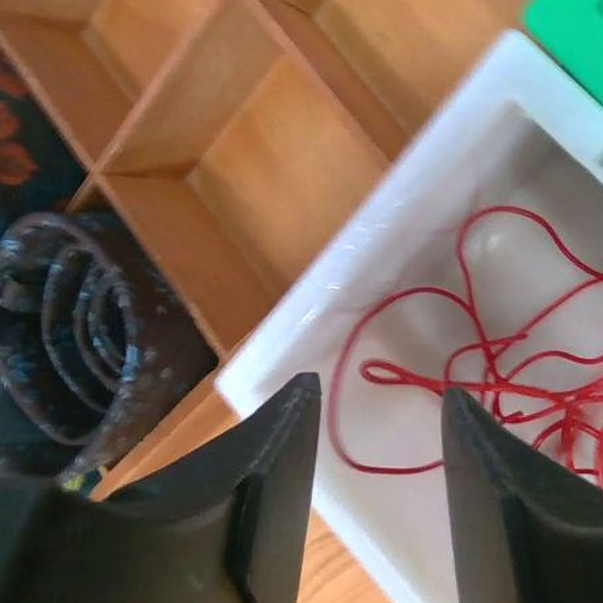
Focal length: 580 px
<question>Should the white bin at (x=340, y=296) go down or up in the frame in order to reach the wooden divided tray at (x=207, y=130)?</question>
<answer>up</answer>
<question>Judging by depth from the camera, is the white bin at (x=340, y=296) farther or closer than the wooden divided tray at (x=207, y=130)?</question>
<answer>closer</answer>
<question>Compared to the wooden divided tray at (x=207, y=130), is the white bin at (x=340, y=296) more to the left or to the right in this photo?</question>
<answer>right</answer>
